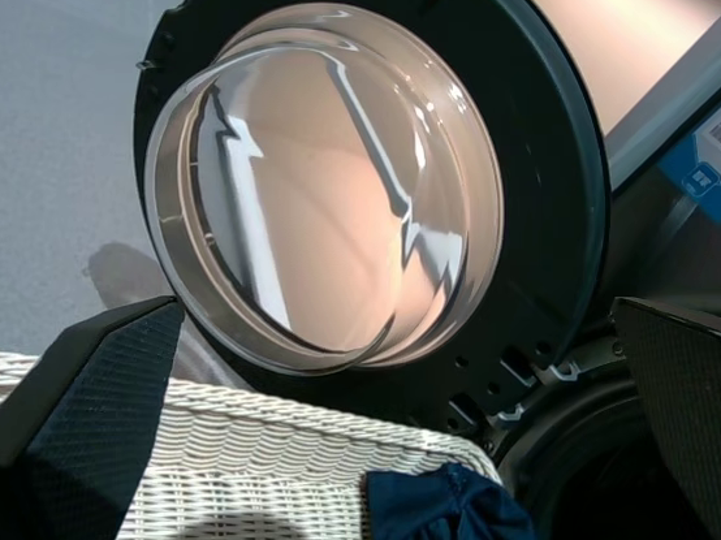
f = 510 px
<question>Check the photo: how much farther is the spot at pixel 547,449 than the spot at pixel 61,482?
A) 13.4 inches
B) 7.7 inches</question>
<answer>A) 13.4 inches</answer>
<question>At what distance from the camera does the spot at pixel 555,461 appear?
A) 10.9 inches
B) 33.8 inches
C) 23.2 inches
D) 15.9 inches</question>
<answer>D) 15.9 inches</answer>
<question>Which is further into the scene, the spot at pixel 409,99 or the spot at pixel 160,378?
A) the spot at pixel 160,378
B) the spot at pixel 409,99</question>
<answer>B) the spot at pixel 409,99</answer>
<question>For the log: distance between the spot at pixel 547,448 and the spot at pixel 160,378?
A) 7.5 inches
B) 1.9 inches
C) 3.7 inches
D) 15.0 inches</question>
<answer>D) 15.0 inches</answer>
